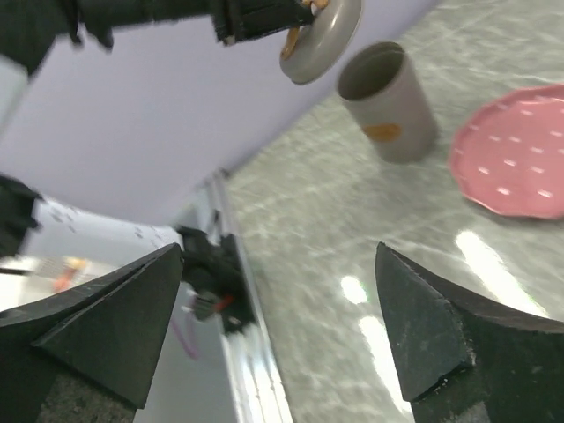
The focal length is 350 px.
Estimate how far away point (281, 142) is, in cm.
76.0
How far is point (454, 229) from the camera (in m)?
0.466
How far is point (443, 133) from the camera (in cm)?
54.0
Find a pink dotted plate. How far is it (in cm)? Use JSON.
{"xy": [506, 163], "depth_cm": 45.5}
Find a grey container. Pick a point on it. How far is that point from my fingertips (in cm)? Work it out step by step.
Where the fingertips would meet: at (276, 252), depth ≈ 14.9 cm
Grey container: at (373, 75), depth ≈ 52.9 cm
Forward = object depth - fingertip depth = 52.9 - 14.9 = 38.0 cm
Right of the fingertips ≈ 13.5 cm
Down from the fingertips ≈ -22.4 cm
Straight-line distance = √(forward² + right² + down²) = √(38.0² + 13.5² + (-22.4)²) = 46.1 cm
